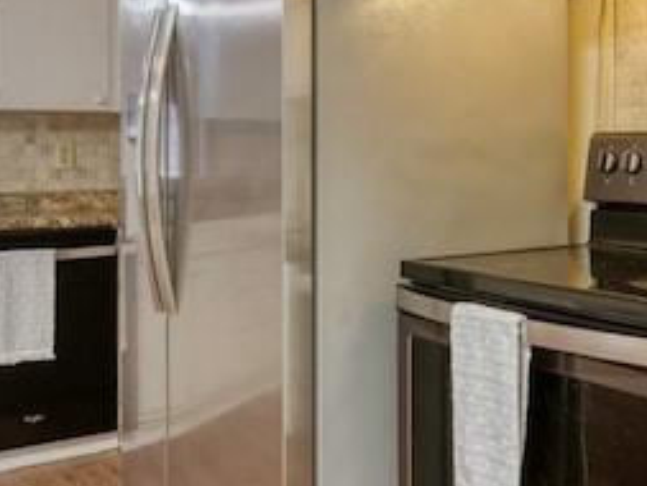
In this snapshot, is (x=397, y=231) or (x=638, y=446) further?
(x=397, y=231)

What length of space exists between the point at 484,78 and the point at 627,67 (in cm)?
43

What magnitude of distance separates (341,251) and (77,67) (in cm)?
237

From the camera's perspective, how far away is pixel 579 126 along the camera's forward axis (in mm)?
2370

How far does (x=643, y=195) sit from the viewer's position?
2062 millimetres

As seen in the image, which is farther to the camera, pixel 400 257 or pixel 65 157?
pixel 65 157

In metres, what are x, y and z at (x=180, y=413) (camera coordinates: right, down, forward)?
(-0.33, 0.40, 2.30)

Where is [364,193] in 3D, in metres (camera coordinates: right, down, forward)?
(0.09, -0.11, 1.94)

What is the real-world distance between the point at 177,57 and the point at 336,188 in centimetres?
56

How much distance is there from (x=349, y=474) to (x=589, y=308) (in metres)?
0.75

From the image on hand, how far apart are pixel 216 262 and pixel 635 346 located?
40.0 inches

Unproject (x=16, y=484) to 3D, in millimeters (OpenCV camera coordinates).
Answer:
(-1042, 823, 3432)

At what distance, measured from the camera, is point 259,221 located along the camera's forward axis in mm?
1938

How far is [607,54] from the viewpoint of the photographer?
2276 mm

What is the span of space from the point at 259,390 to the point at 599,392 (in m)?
0.77

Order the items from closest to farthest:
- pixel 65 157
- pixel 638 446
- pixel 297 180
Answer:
pixel 638 446 < pixel 297 180 < pixel 65 157

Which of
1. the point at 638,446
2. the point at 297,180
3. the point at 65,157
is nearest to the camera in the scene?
the point at 638,446

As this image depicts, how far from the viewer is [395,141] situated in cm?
197

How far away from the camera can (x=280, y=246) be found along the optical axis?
188 centimetres

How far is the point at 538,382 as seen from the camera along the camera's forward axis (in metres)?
1.61

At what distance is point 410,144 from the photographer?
6.53ft

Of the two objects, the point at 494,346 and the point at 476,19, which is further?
the point at 476,19

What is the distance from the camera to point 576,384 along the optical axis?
1.54 m
